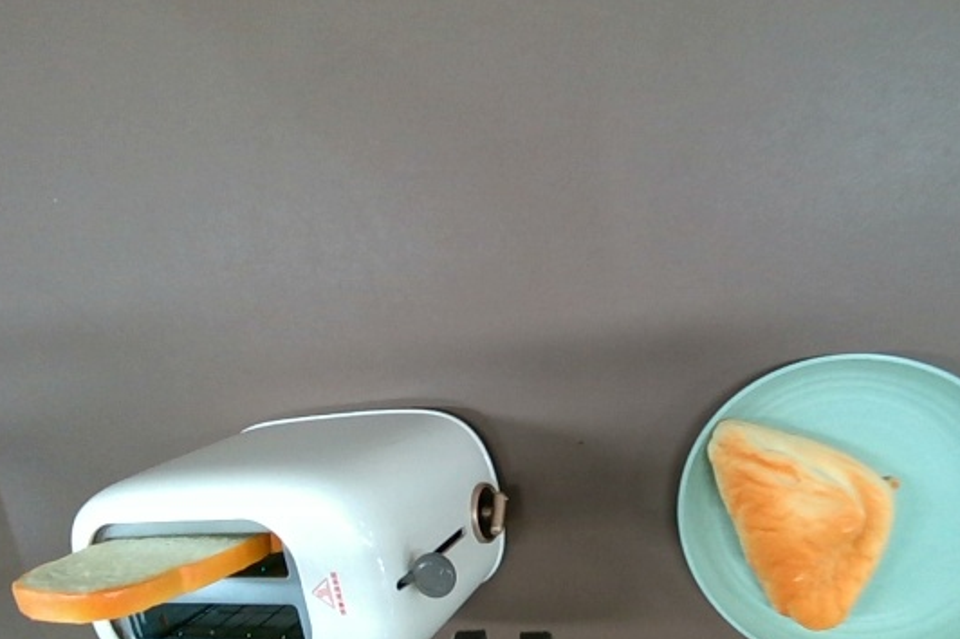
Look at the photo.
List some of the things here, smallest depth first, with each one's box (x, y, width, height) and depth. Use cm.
- bread slice: [13, 534, 263, 89], 33.0 cm
- bread slice: [707, 421, 188, 209], 38.3 cm

